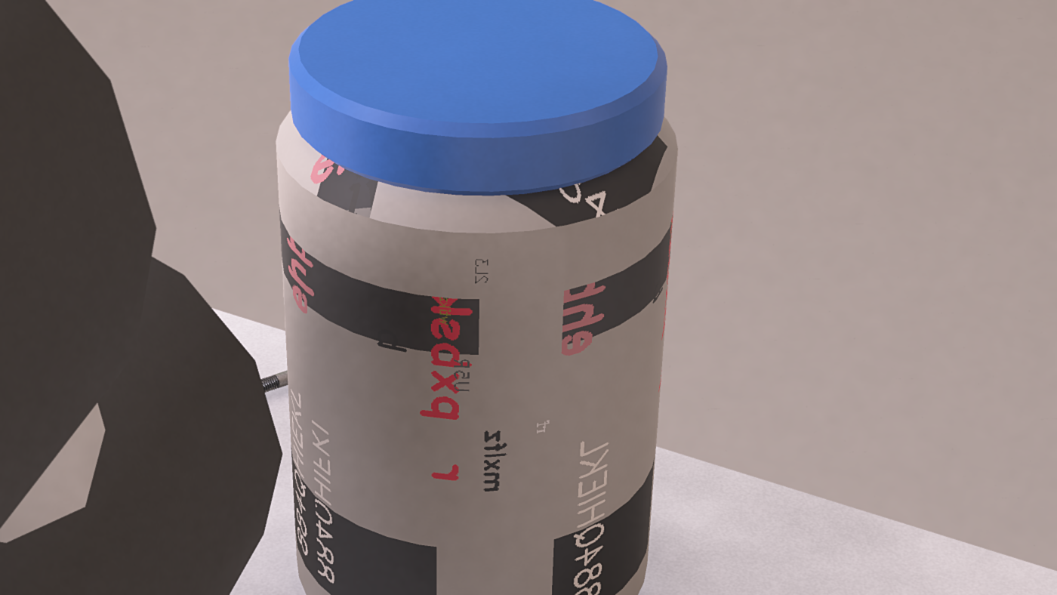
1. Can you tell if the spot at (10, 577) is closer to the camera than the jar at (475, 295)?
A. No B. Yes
B
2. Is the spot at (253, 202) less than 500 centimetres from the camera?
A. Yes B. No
A
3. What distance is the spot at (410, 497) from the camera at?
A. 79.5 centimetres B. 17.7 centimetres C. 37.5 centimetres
C
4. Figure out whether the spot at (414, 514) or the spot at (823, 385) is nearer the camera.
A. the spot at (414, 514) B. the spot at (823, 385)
A
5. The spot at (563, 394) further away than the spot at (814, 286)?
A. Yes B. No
B
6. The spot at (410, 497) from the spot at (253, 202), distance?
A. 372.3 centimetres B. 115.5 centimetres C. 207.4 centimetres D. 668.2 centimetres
C
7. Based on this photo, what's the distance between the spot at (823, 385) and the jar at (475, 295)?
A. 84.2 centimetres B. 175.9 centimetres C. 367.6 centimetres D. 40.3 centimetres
B
